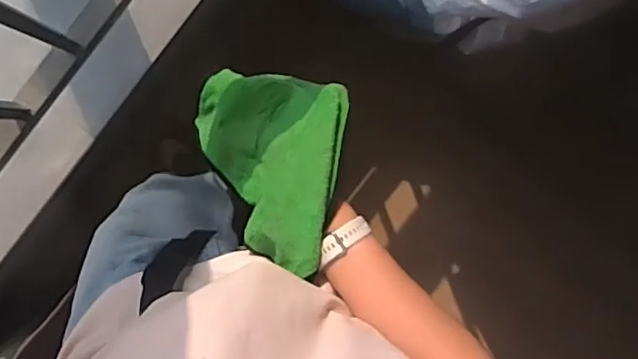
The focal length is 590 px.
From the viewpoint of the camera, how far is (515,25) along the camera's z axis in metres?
1.30

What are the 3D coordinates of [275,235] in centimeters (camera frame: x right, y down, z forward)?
(-4.2, 5.5, 57.6)

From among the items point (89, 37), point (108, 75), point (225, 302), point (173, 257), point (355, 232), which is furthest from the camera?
point (108, 75)

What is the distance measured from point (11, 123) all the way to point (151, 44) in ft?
0.99

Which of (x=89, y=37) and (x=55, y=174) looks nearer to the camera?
(x=89, y=37)

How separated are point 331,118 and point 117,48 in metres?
0.61

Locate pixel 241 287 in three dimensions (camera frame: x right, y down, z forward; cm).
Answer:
(-6.2, 8.7, 46.9)

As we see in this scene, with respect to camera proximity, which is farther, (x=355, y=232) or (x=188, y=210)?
(x=188, y=210)

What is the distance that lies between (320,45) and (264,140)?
1.12 metres

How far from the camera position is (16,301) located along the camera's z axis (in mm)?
1193

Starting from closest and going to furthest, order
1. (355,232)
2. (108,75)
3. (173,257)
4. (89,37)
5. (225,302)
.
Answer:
(225,302)
(355,232)
(173,257)
(89,37)
(108,75)

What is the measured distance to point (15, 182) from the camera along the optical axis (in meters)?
1.05

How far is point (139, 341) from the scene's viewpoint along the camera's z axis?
0.45 m

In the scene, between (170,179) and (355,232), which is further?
(170,179)

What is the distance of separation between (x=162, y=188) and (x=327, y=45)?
0.81 metres

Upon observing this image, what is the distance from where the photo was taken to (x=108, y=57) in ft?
3.40

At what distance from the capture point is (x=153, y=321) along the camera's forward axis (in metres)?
0.47

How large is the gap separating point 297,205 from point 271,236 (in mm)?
41

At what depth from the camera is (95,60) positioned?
1023mm

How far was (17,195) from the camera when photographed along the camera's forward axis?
1.06 meters

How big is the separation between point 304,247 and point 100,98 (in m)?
0.66

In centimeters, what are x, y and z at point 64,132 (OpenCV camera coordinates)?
(-45.6, -8.5, 105.0)

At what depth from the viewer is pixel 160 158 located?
1485mm
